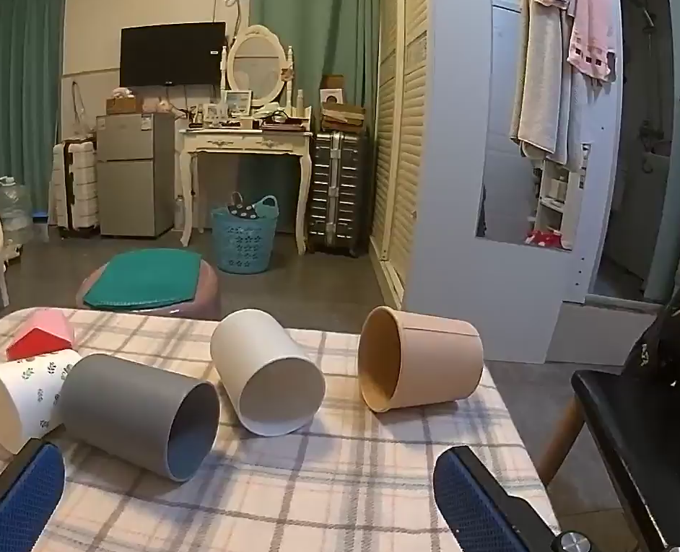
Give me the range from the camera to point (316, 252). In meters, please. Round it.
=> 2.6
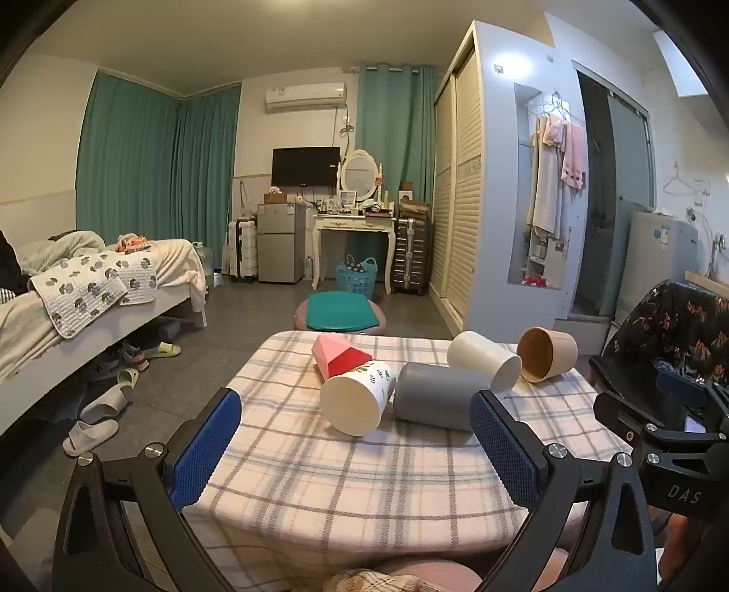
Give me the range from the camera to point (244, 90). In meters, please. Round it.
=> 2.4
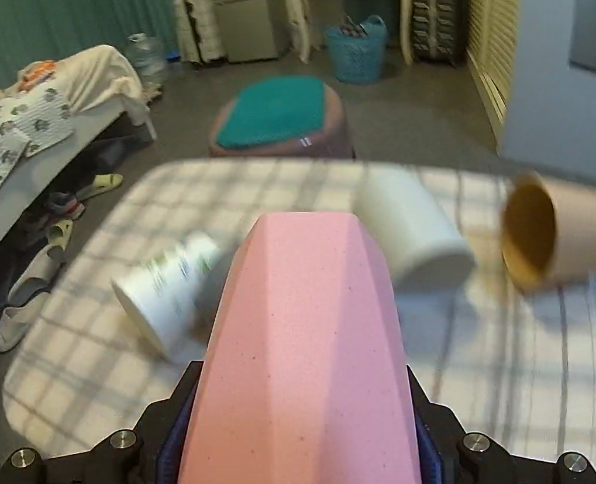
Give me the range from the camera to point (122, 272). In meters, please. Round it.
=> 0.3
